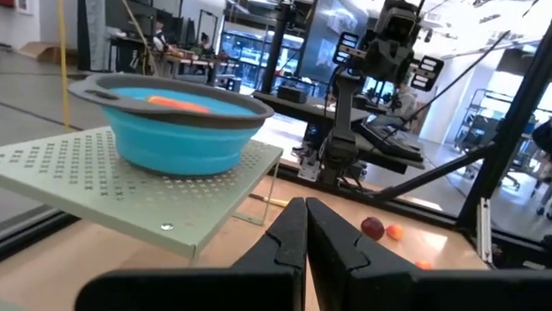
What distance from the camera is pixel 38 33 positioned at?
4863mm

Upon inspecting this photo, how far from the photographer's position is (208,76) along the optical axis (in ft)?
16.48

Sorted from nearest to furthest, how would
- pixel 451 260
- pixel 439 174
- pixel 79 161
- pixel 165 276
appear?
pixel 165 276, pixel 79 161, pixel 451 260, pixel 439 174

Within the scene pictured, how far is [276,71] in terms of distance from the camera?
1351 millimetres

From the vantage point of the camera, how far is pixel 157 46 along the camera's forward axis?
4599 millimetres

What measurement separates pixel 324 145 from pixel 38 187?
634 mm

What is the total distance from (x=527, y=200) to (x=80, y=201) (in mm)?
5019

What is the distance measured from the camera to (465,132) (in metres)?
4.44

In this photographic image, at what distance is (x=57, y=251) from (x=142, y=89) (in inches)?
9.28

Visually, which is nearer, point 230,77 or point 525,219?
point 525,219

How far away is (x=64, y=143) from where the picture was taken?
31.4 centimetres

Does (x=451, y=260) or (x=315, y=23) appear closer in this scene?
(x=451, y=260)

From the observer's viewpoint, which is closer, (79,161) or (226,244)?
(79,161)

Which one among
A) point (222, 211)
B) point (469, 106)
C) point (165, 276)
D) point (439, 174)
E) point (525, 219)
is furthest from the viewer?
point (469, 106)

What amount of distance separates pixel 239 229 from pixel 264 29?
4921 millimetres

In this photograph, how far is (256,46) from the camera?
15.993ft

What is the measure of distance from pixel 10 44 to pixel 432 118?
289.90 inches

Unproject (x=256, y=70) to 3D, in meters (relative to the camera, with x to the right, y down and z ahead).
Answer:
(-0.327, -1.465, 4.949)

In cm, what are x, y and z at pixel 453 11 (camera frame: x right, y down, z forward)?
(256.1, -208.1, 409.2)

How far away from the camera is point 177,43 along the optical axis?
491.5 centimetres

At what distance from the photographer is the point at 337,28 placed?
130.1cm

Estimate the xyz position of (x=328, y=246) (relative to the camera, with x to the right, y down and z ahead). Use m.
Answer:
(0.013, 0.023, 0.073)

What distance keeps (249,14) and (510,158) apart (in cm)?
493.8
